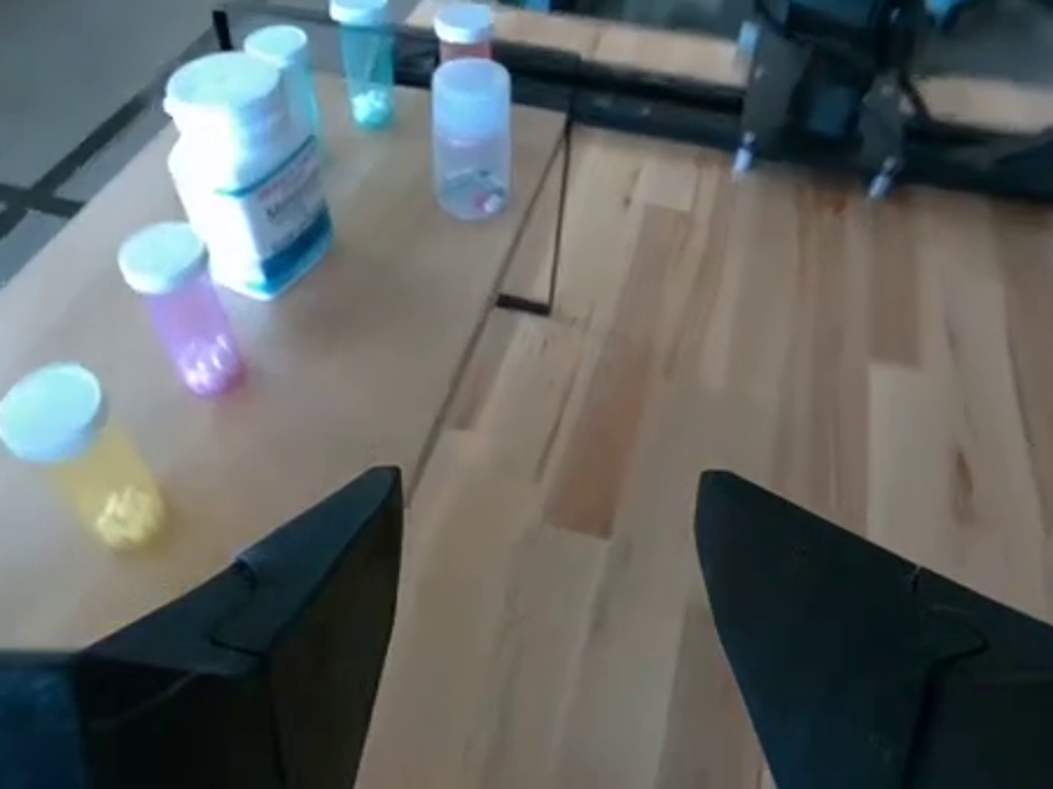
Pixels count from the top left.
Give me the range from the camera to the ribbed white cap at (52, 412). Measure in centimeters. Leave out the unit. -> 19.7
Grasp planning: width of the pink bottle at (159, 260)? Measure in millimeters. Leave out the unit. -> 22
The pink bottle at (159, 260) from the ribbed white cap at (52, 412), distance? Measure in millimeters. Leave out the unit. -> 60
